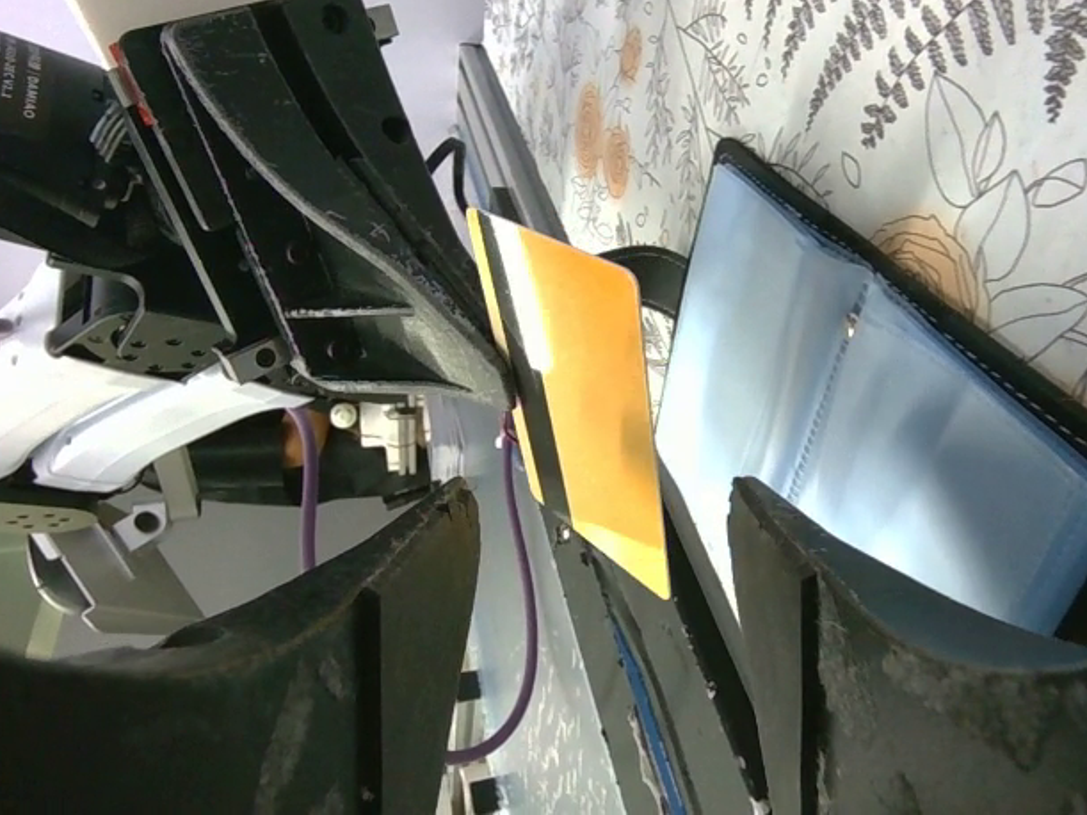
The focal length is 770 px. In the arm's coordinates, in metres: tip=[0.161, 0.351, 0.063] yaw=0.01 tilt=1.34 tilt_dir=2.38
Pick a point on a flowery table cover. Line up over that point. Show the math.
Flowery table cover: at (1062, 121)
Going straight down, the gripper lands at: (834, 470)
Error right in the picture: about 0.047 m
Error up in the picture: about 0.064 m
Picture right, in the arm's axes = (cos(yaw), sin(yaw)) = (cos(0.01), sin(0.01)) = (1.000, 0.010)
Picture up, in the arm's axes = (-sin(yaw), cos(yaw)) = (-0.010, 1.000)
Move = error right * picture right + error up * picture up = 0.047 * (1.000, 0.010) + 0.064 * (-0.010, 1.000) = (0.046, 0.064) m
New position = tip + move = (0.161, 0.351) + (0.046, 0.064) = (0.207, 0.415) m
Length of the move = sqrt(0.046^2 + 0.064^2) = 0.079 m
Lined up before the move (within 0.02 m)? 0.079 >= 0.02, so no
